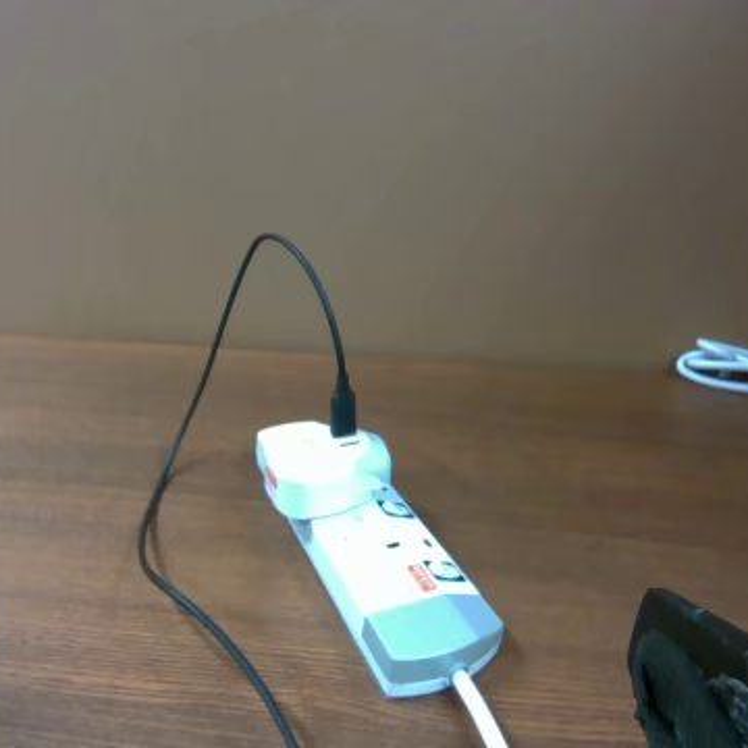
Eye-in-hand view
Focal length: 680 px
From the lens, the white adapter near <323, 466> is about 0.365 meters away.
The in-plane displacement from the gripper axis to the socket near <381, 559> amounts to 0.036 meters to the right and 0.159 meters down.
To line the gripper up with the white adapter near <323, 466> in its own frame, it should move 0.007 meters to the right and 0.127 meters down.
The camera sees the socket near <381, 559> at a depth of 0.344 meters.
